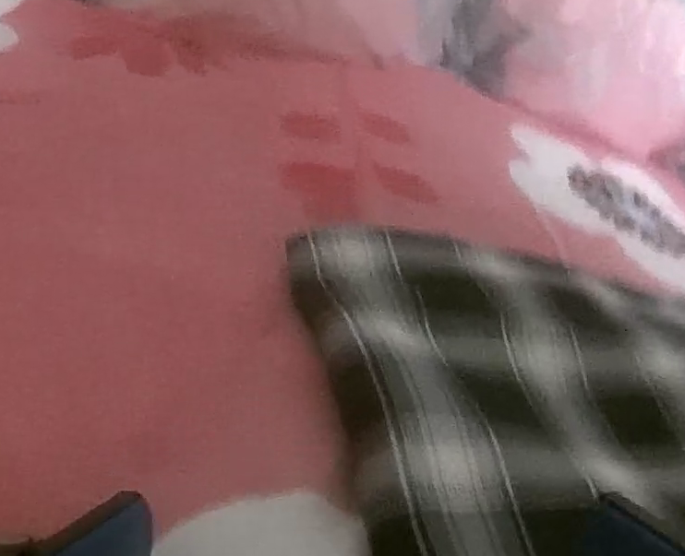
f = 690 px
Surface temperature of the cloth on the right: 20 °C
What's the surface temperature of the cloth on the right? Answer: 20 °C
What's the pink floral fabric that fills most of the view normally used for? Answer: It looks like bedding, which is normally used to cover a bed.
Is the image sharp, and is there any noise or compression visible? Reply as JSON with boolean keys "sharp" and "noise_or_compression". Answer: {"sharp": false, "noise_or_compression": true}
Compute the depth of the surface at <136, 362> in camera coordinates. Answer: 21.5cm
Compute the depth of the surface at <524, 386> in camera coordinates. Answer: 23.2cm
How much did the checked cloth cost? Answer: Can't tell from the photo.
